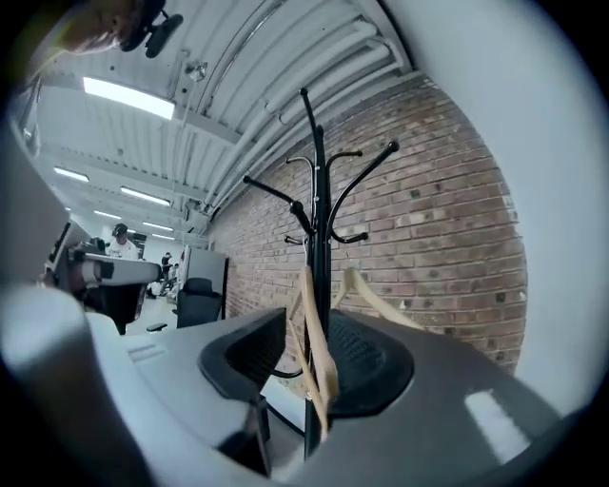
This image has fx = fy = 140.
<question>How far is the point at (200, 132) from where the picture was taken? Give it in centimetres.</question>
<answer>112.4 centimetres</answer>
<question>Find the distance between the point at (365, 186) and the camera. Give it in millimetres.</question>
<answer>697 millimetres</answer>
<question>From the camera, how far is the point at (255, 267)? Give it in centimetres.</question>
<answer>131.5 centimetres</answer>
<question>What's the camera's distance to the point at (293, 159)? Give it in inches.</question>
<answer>18.6 inches</answer>
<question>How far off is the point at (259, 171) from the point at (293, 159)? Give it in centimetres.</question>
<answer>149.7 centimetres</answer>
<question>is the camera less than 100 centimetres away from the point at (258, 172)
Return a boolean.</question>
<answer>false</answer>
